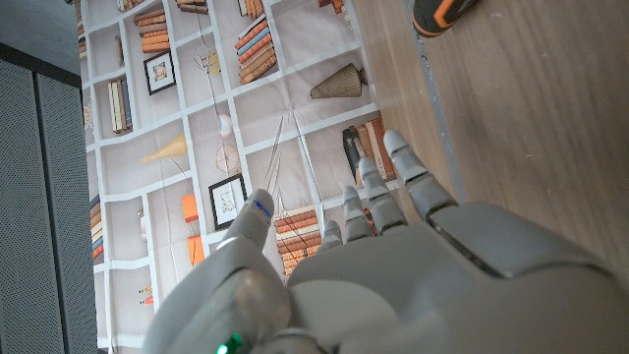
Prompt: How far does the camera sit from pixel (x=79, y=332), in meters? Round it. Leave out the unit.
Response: 1.08

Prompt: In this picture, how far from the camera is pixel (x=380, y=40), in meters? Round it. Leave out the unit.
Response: 0.38

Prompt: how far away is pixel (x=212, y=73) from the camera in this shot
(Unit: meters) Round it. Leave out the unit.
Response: 0.59

